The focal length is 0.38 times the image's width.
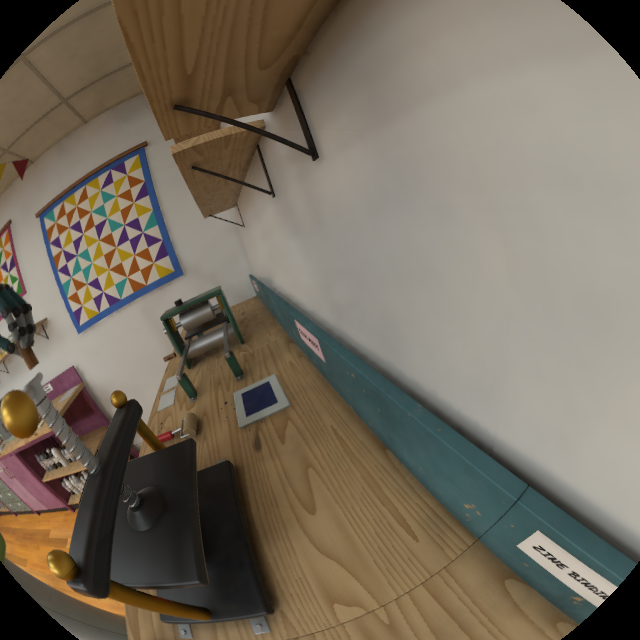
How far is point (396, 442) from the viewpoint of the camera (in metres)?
0.320

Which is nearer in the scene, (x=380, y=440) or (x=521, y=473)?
(x=521, y=473)

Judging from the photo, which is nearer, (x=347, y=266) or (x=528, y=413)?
(x=528, y=413)

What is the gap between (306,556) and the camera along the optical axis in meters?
0.226

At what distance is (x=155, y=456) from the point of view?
0.297 m

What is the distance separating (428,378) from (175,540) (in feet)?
1.208

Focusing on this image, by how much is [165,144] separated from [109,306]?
123.1 centimetres

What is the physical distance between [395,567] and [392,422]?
21.6 cm

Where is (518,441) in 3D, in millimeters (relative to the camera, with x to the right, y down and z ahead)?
(184, 113, 150)

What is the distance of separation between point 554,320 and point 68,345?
95.61 inches

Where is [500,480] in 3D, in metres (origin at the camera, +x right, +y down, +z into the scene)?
(0.156, 0.139, 0.134)

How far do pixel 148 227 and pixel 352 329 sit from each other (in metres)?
1.623

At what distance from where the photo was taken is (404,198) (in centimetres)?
18.3

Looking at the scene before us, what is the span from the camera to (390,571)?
179mm

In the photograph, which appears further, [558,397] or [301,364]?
[301,364]

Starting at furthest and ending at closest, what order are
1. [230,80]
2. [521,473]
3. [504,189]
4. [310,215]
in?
1. [310,215]
2. [230,80]
3. [521,473]
4. [504,189]

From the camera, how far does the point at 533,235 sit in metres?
0.096

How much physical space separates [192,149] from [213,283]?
1.356 metres

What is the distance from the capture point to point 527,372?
0.431 feet

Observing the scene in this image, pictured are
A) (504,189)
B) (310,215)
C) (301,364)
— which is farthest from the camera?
(301,364)

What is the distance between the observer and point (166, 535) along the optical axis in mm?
164

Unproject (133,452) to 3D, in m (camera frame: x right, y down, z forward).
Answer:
(-1.709, 1.214, 1.506)

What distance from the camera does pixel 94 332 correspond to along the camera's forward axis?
127.1 cm
